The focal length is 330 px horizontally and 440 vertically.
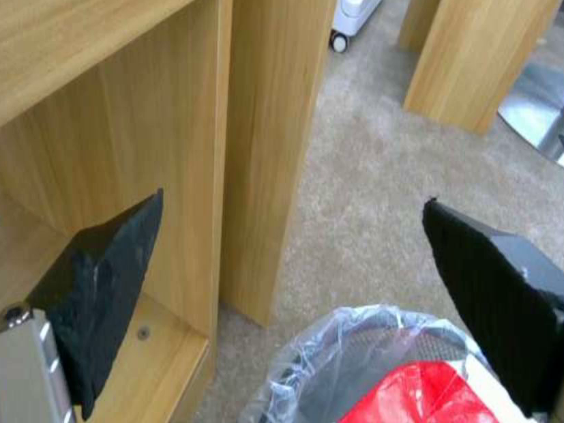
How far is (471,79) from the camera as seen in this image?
0.84 meters

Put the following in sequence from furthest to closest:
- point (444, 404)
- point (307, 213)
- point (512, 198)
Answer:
point (512, 198), point (307, 213), point (444, 404)

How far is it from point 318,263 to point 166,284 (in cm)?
32.4

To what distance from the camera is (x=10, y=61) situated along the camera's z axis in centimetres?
9.9

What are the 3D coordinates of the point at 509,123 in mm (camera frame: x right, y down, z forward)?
(688, -199, 1023)

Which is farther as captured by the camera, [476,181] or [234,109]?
[476,181]

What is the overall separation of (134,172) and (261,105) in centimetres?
12.7

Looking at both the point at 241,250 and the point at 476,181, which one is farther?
the point at 476,181

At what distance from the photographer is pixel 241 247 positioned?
1.436ft

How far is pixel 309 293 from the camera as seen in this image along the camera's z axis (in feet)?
1.92

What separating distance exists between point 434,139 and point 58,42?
970mm

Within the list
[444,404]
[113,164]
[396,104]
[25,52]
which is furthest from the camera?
[396,104]

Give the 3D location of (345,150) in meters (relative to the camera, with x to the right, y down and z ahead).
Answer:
(0.158, -0.114, 0.839)

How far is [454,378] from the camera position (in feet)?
0.71

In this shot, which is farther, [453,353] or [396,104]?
[396,104]

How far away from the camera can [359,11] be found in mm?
1021

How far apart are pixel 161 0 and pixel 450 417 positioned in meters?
0.24

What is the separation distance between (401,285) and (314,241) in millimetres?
171

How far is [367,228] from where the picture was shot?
2.281 ft

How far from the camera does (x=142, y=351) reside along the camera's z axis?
37.3cm

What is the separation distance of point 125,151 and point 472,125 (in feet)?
2.96

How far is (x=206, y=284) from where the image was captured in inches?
13.25

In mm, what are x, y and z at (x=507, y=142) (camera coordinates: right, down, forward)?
(665, -153, 997)
